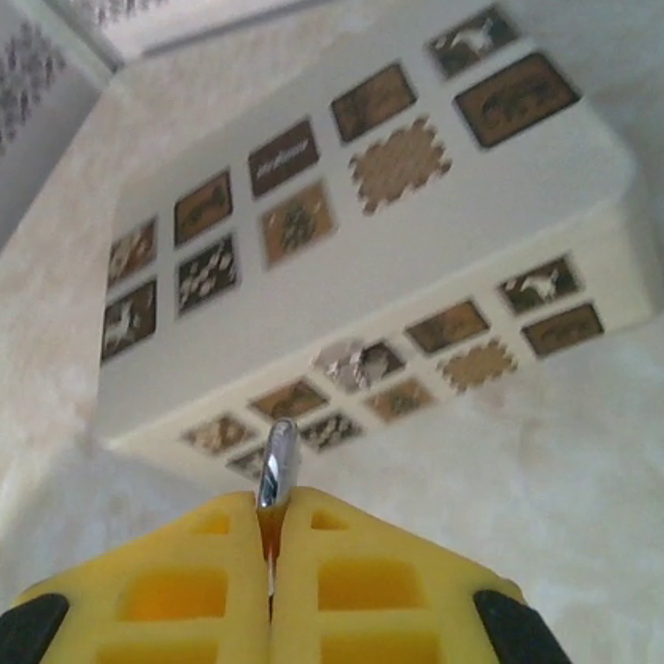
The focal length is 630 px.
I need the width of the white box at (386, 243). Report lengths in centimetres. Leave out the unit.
24.3

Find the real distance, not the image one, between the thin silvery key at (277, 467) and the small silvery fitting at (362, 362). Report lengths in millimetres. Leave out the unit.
166

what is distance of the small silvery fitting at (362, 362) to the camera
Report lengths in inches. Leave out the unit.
9.9

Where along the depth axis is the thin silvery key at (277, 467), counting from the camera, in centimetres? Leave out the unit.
8.9

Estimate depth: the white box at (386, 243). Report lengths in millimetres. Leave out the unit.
241

